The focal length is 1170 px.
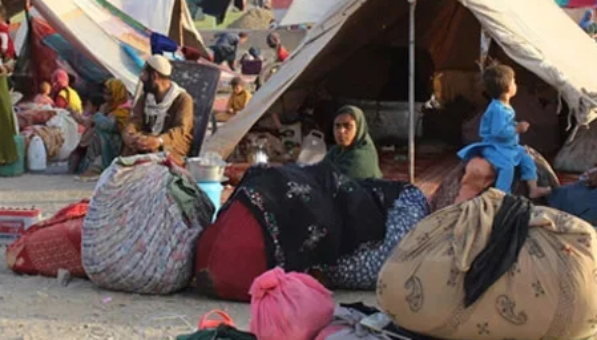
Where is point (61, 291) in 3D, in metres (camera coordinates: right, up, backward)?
(-1.26, -0.65, -6.18)

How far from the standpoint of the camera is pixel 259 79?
1141 cm

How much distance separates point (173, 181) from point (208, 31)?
20.1 metres

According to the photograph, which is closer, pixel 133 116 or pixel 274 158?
pixel 133 116

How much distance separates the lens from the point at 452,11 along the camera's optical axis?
1224 centimetres

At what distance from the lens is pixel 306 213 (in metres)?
5.87

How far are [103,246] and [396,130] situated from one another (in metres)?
6.04

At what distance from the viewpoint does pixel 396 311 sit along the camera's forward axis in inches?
162

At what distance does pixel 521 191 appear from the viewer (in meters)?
6.27

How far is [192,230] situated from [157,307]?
18.2 inches

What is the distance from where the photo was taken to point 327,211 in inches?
234

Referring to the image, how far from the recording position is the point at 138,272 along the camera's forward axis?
603cm

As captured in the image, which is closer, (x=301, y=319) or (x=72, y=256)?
(x=301, y=319)

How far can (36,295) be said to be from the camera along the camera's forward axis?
239 inches

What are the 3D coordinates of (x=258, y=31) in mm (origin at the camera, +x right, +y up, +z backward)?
(-891, 3103, -26085)

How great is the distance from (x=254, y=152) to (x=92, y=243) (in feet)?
12.7

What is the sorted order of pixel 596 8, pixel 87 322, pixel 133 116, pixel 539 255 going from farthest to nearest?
1. pixel 596 8
2. pixel 133 116
3. pixel 87 322
4. pixel 539 255

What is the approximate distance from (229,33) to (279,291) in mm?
18951

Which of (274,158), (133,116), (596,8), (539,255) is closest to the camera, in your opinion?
(539,255)

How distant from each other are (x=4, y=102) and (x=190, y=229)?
444 cm

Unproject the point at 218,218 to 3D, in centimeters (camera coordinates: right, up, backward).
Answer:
(-41, -25, -600)

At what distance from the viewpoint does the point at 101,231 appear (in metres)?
6.08

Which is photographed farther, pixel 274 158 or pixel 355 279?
pixel 274 158
